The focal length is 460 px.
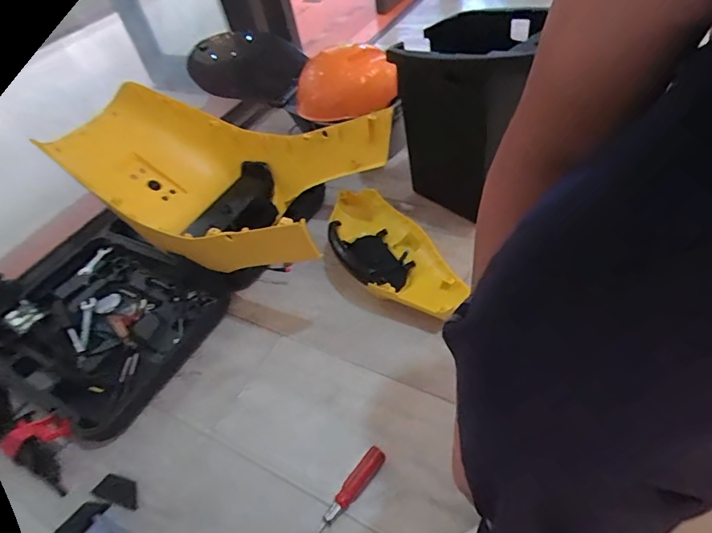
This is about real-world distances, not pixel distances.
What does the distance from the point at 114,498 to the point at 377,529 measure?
0.36 m

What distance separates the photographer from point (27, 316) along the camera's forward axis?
844 mm

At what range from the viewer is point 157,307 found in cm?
86.6

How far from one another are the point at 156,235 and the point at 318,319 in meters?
0.31

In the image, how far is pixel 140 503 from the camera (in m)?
0.63

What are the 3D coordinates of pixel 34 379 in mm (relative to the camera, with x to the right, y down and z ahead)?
(-535, 188, 764)

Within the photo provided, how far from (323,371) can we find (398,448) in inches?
6.63

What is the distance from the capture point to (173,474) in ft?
2.18

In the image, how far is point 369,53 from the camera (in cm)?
105.7

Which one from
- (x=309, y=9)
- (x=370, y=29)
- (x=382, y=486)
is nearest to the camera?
(x=382, y=486)

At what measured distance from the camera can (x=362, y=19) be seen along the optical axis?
6.707ft

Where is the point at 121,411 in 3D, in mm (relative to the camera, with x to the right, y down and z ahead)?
(-372, 230, 730)

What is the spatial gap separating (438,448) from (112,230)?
807 mm

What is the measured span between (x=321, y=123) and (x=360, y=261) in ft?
1.24

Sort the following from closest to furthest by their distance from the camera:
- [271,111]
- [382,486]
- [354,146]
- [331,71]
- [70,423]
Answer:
[382,486], [70,423], [354,146], [331,71], [271,111]

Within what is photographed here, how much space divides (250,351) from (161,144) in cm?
48.2

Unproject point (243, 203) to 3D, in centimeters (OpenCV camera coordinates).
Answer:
(-23.4, -13.1, 95.1)

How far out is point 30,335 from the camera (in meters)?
0.82

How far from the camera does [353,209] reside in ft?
3.13

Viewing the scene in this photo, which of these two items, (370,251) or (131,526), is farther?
(370,251)

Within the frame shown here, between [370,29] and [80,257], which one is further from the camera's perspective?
[370,29]

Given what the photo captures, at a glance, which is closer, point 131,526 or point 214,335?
point 131,526

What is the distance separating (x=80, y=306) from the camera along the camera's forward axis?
2.794 feet
